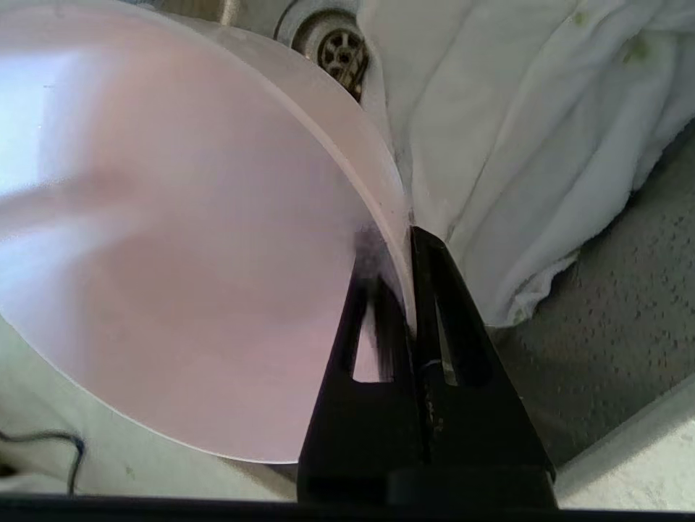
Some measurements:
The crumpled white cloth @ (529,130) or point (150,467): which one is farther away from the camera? point (150,467)
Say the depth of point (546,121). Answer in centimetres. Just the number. 34.0
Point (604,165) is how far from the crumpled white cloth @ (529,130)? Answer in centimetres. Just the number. 6.0
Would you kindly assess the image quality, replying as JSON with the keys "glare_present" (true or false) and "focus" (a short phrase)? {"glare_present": true, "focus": "slightly soft"}
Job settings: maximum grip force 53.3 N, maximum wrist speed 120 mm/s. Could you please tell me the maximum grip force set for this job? 53.3 N
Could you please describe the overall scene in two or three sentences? A black two-fingered gripper is holding the rim of a smooth, round, pale pinkish dish or bowl over a sink. A crumpled white cloth with a few greenish stains lies in the sink, close to a drain. Part of a dark cable can be seen at the lower left.
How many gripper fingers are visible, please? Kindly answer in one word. Two
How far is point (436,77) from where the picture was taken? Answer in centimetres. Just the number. 36.2
